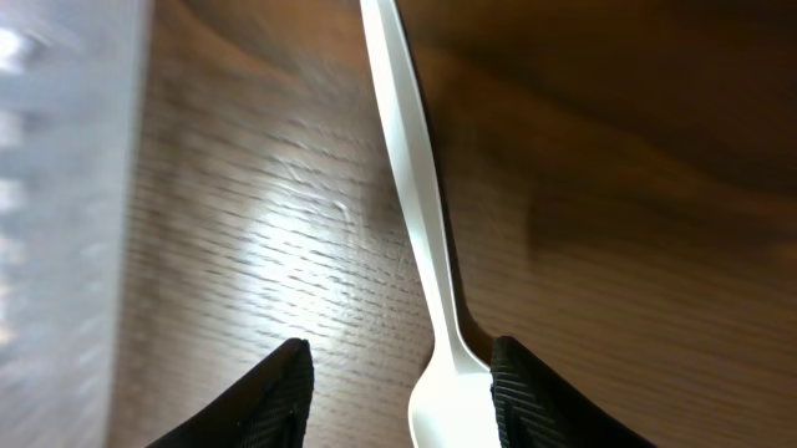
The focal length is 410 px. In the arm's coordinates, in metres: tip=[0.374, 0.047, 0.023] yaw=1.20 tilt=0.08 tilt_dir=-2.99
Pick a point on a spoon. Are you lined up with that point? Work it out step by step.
Spoon: pixel (409, 213)
Spot straight below the gripper: (399, 292)
Offset right in the image ≈ 0.002 m
Offset up in the image ≈ 0.027 m
Image right, in the arm's axes = (cos(yaw), sin(yaw)) = (cos(1.20), sin(1.20)) = (0.362, 0.932)
Image up, in the arm's axes = (-sin(yaw), cos(yaw)) = (-0.932, 0.362)
Move = offset right × image right + offset up × image up = 0.002 × (0.362, 0.932) + 0.027 × (-0.932, 0.362) = (-0.024, 0.012) m
New position = tip + move = (0.374, 0.047) + (-0.024, 0.012) = (0.350, 0.059) m
Length of the move = √((-0.024)² + 0.012²) = 0.027 m
Lined up (within 0.02 m)? 0.027 ≥ 0.02, so no
